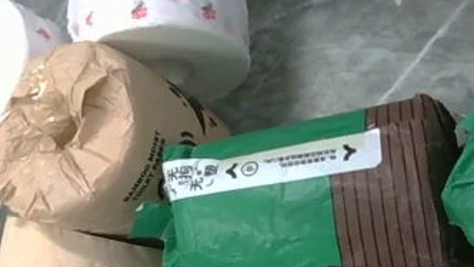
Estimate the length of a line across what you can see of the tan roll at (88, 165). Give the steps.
Real span ~ 9.4 cm
Opposite edges: (55, 223), (146, 69)
Apparent span = sqrt((146 - 55)**2 + (223 - 69)**2) = 179 px
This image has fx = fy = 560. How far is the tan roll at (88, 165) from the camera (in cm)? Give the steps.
Depth = focal length * real span / apparent span = 560 * 9.4 / 179 = 29.4 cm
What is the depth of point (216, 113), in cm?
39.8
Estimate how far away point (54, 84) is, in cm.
31.1
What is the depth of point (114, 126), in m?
0.282
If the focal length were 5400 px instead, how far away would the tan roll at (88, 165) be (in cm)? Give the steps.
Depth = focal length * real span / apparent span = 5400 * 9.4 / 179 = 283.6 cm
